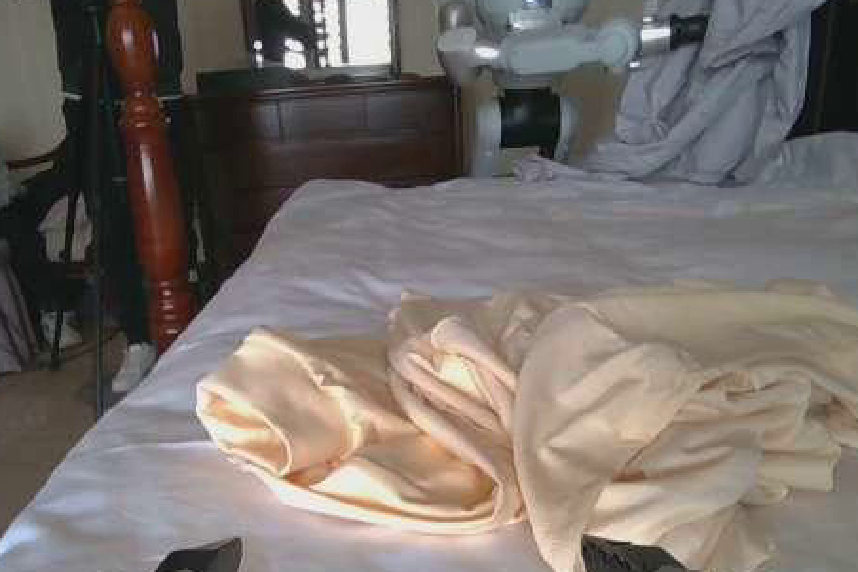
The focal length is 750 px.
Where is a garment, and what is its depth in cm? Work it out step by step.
Location: (279, 23)
Edge pixels: (257, 28), (303, 21)
Span in pixels = √((303 − 257)² + (28 − 21)²) = 47 px
True span ≈ 21.6 cm
Distance from the camera = focal length × true span ÷ span in pixels = 750 × 21.6 ÷ 47 = 344.7 cm
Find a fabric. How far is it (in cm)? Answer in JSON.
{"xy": [708, 109], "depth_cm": 143.8}
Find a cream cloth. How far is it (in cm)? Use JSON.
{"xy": [638, 413], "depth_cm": 40.0}
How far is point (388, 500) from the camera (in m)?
0.396
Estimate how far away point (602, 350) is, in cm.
45.1
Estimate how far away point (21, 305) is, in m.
2.720
